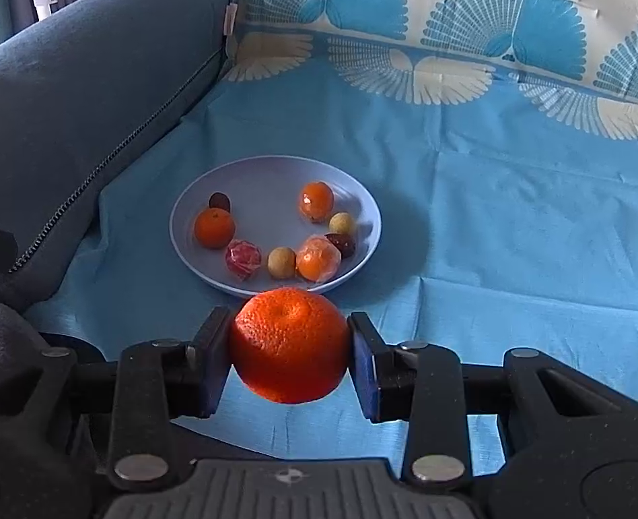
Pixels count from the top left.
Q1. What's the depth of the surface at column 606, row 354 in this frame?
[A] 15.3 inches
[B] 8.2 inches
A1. [A] 15.3 inches

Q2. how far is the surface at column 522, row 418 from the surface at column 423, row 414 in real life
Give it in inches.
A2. 0.7 inches

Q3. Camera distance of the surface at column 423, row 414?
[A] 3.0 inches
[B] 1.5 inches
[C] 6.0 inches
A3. [A] 3.0 inches

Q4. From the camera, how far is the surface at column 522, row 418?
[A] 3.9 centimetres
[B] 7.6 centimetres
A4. [B] 7.6 centimetres

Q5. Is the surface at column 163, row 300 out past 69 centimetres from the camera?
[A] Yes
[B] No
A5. [B] No

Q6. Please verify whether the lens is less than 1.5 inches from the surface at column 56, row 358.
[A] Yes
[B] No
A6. [B] No

